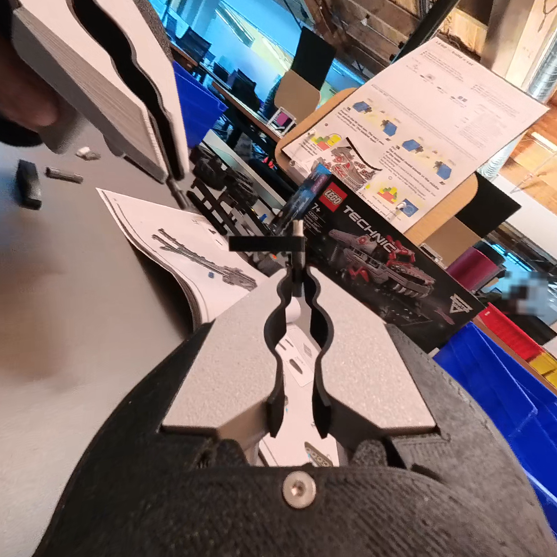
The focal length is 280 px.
Operator: Camera distance of the small dark grey pin seen at 177,191? Use cm. Roughly is fine. Reply in plain English.
Robot: From where the picture was taken, the small dark grey pin seen at 177,191 is about 13 centimetres away.
Operator: Report the depth value at pixel 514,58. Use cm. Roughly is fine. Reply in plain English.
Robot: Pixel 514,58 lies at roughly 301 centimetres from the camera.
Operator: Q: distance between the beam seen at 261,243 and the small dark grey pin seen at 177,191? Use cm. Roughly is fine. Reply in plain English.
Robot: The distance separating the beam seen at 261,243 and the small dark grey pin seen at 177,191 is roughly 4 centimetres.
Operator: Tell me whether pixel 509,328 is closer to the camera than pixel 497,474.
Robot: no
Operator: Taking 5.9 centimetres as the threshold, is the beam seen at 261,243 beyond it from the camera?
Robot: yes
Operator: What's the distance to pixel 408,193 from the camera position? Use cm. Roughly is fine. Reply in plain English.
Robot: The camera is separated from pixel 408,193 by 49 centimetres.
